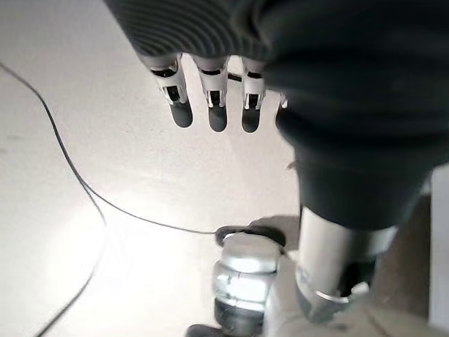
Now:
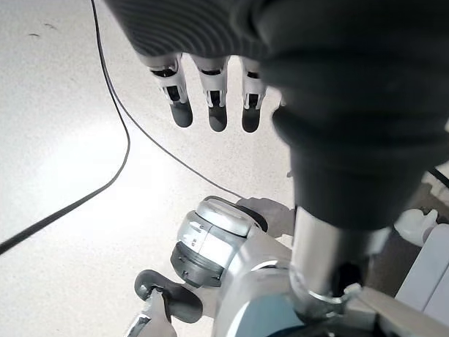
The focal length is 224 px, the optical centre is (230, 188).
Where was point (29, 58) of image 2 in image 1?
[4, 174]
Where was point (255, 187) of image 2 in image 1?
[256, 204]
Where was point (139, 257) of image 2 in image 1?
[178, 319]
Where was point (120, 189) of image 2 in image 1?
[134, 260]
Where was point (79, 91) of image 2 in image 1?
[62, 185]
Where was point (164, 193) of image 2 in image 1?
[177, 245]
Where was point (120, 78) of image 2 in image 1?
[96, 158]
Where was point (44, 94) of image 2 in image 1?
[29, 201]
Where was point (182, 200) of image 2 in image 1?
[196, 245]
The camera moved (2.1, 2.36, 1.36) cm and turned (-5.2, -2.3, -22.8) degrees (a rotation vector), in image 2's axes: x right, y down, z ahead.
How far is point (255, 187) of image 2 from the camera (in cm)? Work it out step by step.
Same point in image 1: (256, 204)
Lens distortion: small
Without the rotation = (256, 204) rotated by (5.2, 2.3, 22.8) degrees = (261, 195)
Parallax in y = 195 − 187 = 8 px, too small to triangulate
Depth by eye ≈ 65.8 cm
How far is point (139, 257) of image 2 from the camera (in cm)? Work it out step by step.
Same point in image 1: (178, 319)
Lens distortion: small
Without the rotation = (178, 319) rotated by (5.2, 2.3, 22.8) degrees = (149, 266)
Parallax in x = 149 − 139 = 10 px
Pixels from centre = 149 − 230 = -81 px
Depth = (focal length × move right − pixels from centre × move ahead) / parallax = (224 × 2.1 − (-81) × 1.36) / 10 = (470.4 − (-110.16)) / 10 = 580.56 / 10 = 58.1 cm
